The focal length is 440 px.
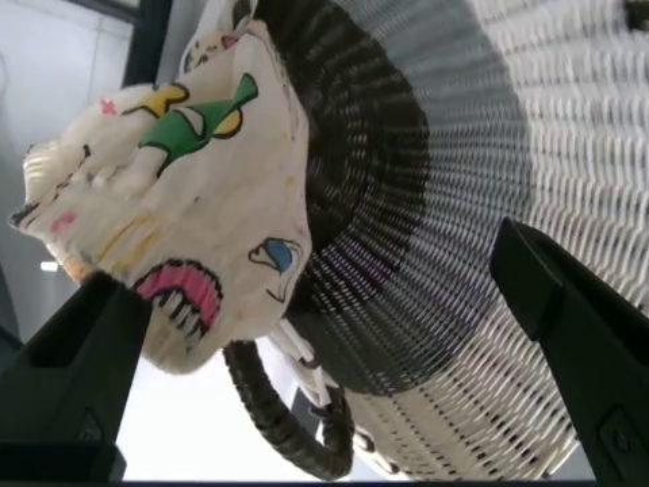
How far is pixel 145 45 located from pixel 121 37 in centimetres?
3.0

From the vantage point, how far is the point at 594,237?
0.402m

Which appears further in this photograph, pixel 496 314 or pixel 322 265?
pixel 322 265

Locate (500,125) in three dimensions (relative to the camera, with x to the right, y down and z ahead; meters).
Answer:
(0.178, -0.120, 0.451)

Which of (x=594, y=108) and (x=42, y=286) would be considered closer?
(x=594, y=108)

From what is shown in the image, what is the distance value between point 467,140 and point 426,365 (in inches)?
10.26

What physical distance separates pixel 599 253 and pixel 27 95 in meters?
0.633

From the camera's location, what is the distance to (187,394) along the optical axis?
27.51 inches

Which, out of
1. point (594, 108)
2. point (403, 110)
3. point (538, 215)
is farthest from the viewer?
point (403, 110)

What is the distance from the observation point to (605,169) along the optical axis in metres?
0.373

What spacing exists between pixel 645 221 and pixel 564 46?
15.2 centimetres

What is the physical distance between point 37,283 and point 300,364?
50.0 centimetres

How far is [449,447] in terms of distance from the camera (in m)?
0.417

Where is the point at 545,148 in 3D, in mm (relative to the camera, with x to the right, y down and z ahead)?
(205, -89, 416)

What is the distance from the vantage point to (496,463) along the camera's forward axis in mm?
404

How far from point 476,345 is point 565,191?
0.598ft

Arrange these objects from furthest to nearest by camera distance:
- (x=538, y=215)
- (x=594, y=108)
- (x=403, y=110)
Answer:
(x=403, y=110) > (x=538, y=215) > (x=594, y=108)

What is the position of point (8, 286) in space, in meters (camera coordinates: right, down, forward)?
(-0.419, 0.057, 0.552)

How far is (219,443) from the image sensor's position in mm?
761

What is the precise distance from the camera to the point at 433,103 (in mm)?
523

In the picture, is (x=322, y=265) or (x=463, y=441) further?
(x=322, y=265)

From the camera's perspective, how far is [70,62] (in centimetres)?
50.8

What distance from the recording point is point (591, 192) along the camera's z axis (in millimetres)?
394
